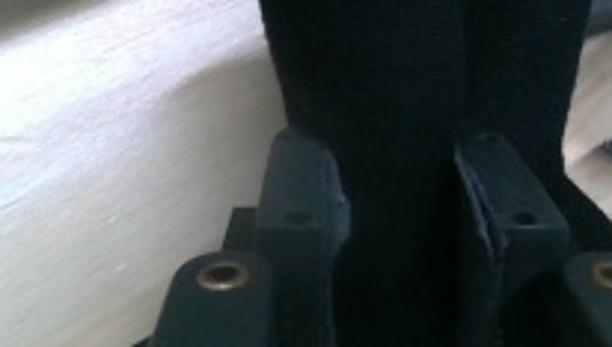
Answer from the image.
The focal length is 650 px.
The Euclidean distance from the spot at pixel [60, 345] to the fabric at pixel [423, 1] measures 9 centimeters.
The fabric at pixel [423, 1] lies at roughly 9 centimeters from the camera.
The spot at pixel [604, 295] lies at roughly 7 centimeters from the camera.
The spot at pixel [60, 345] sits 13 centimeters from the camera.
In this image, the spot at pixel [254, 197] is behind the spot at pixel [512, 185] by roughly 6 centimeters.
The distance between the camera and the spot at pixel [533, 43] comes out to 9 centimeters.
